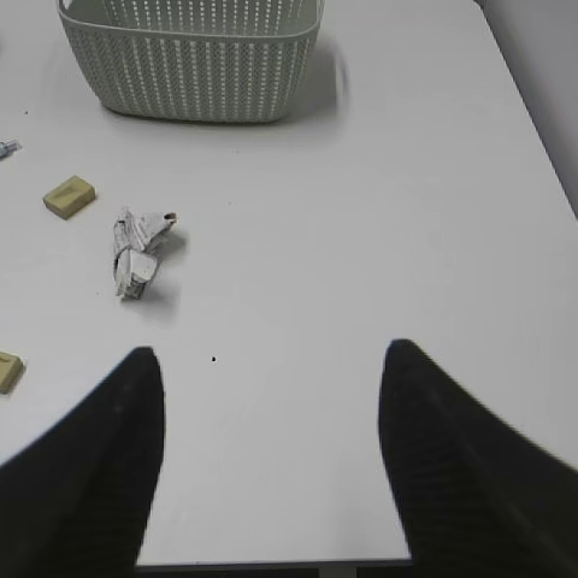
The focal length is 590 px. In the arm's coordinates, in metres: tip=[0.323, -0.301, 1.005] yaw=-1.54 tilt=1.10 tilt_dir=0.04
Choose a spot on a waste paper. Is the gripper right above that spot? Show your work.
Waste paper: pixel (140, 253)
Spot straight below the gripper: below the image
Offset right in the image ≈ -0.084 m
Offset up in the image ≈ 0.193 m
Image right, in the arm's axes = (cos(yaw), sin(yaw)) = (cos(-1.54), sin(-1.54)) = (0.031, -1.000)
Image up, in the arm's axes = (-sin(yaw), cos(yaw)) = (1.000, 0.031)
Move = offset right × image right + offset up × image up = -0.084 × (0.031, -1.000) + 0.193 × (1.000, 0.031) = (0.190, 0.090) m
Target = tip + move = (0.323, -0.301) + (0.190, 0.090) = (0.513, -0.211) m
Distance to move = √(0.190² + 0.090²) = 0.210 m
Lined up (within 0.02 m)? 0.210 ≥ 0.02, so no
